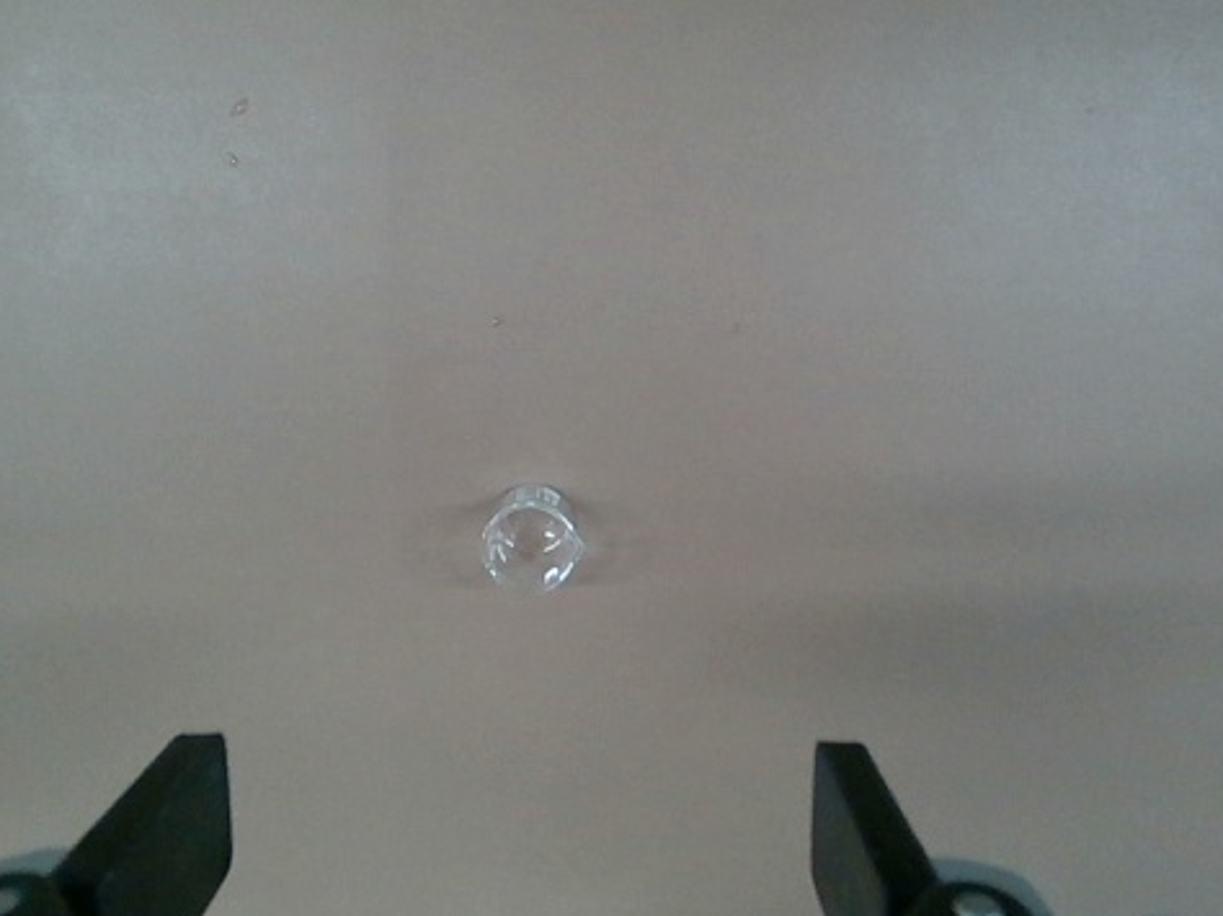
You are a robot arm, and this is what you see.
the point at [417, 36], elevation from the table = 0.0 inches
